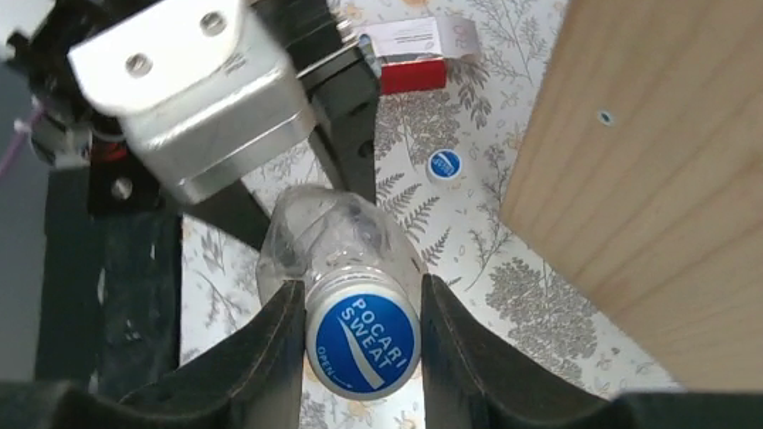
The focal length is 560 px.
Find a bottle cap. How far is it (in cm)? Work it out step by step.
Pixel: (362, 324)
Endpoints: (363, 277), (363, 399)
Size in the image = 399 - 277 = 122 px
Actual size: about 2.9 cm
Depth = focal length * actual size / size in the image = 560 * 2.9 / 122 = 13.3 cm
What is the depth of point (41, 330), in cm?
47.1
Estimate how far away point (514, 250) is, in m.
0.454
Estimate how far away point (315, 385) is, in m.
0.433
